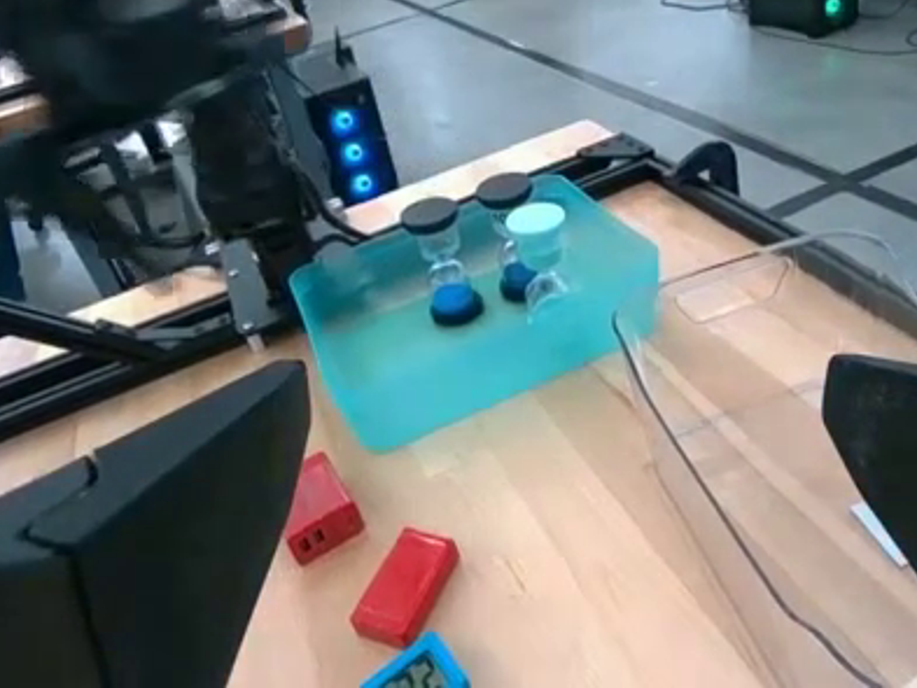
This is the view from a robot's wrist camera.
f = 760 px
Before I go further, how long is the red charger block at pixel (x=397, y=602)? ~6.2 cm
